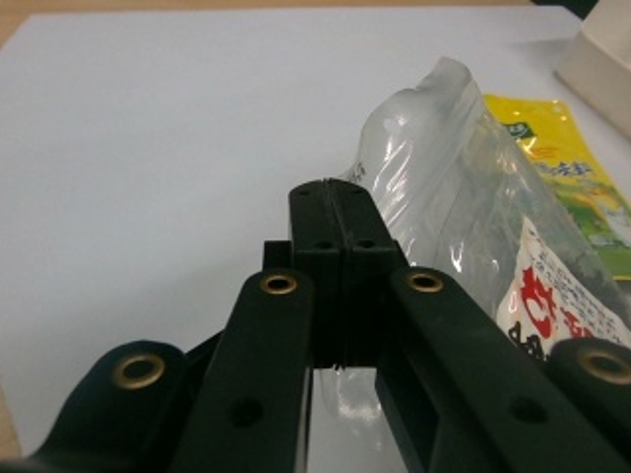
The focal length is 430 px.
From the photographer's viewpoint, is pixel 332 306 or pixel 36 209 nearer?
pixel 332 306

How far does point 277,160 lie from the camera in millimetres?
274

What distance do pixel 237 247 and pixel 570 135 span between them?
333 millimetres

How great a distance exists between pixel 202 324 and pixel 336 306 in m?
0.121

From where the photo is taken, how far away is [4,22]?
0.283m

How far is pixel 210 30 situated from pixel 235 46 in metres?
0.026

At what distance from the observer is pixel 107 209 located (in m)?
0.213

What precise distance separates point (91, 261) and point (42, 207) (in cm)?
3.9

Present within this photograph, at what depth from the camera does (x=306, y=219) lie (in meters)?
0.100

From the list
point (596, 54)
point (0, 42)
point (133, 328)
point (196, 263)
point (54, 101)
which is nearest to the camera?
point (133, 328)

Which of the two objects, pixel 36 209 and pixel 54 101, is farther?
pixel 54 101

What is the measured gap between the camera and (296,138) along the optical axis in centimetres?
29.3

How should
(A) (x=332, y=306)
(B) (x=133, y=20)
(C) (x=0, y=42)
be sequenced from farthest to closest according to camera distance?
(B) (x=133, y=20)
(C) (x=0, y=42)
(A) (x=332, y=306)

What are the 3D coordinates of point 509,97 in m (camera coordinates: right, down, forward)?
(0.179, -0.129, 0.402)

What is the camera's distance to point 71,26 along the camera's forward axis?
11.42 inches

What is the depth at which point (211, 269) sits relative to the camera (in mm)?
212

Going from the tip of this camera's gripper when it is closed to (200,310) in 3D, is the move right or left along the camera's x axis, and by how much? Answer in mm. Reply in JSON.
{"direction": "left", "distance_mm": 54}

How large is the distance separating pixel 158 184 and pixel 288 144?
3.66 inches

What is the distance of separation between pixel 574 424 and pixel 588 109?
0.519 meters

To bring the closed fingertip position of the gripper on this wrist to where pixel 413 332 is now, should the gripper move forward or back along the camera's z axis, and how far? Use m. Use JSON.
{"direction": "back", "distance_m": 0.039}

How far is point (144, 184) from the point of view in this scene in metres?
0.230

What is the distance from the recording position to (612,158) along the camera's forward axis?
41.8 cm

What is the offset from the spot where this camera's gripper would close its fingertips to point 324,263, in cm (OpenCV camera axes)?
(0.2, 1.0, -2.1)

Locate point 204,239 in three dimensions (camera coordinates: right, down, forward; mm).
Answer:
(-58, 2, 221)

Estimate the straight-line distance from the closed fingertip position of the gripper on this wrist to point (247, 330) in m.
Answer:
0.047

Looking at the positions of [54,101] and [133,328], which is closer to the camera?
[133,328]

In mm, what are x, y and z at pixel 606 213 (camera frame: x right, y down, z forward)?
(209, -16, 315)
